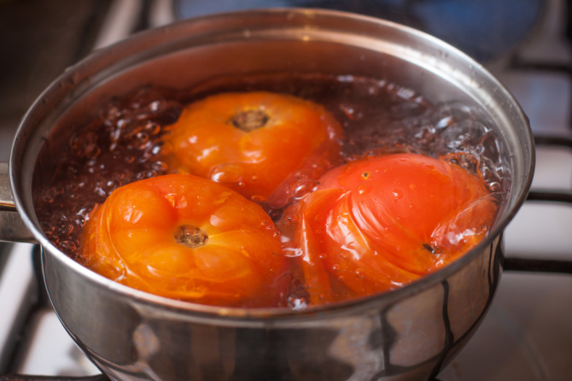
I want to know how far the tomato at pixel 385,223 is from the camera. I need it in cm. Digits only. 32.3
Depth of the tomato stem scar at pixel 249,120 from the viewer (cm)? Digits only. 37.8
Next: overall length of the tomato at pixel 385,223. I need it in cm. Digits only. 7.9
Which is largest, the pot rim or the tomato stem scar at pixel 249,120? pot rim
